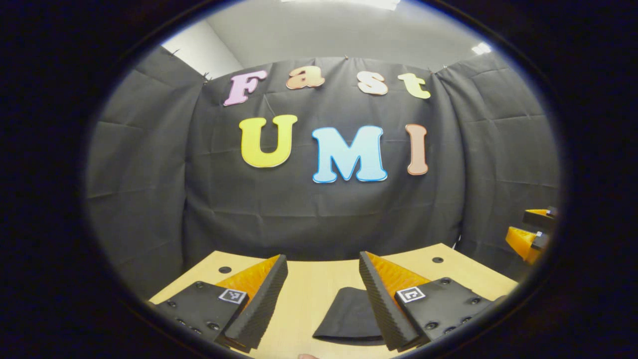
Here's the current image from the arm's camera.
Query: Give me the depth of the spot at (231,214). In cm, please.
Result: 81.7 centimeters
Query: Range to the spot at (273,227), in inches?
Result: 31.4 inches
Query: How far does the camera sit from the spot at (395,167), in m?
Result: 0.771 meters
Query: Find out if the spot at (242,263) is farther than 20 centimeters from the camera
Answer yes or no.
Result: yes
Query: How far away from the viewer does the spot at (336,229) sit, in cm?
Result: 78.1 centimeters
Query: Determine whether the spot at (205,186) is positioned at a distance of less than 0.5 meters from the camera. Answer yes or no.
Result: no
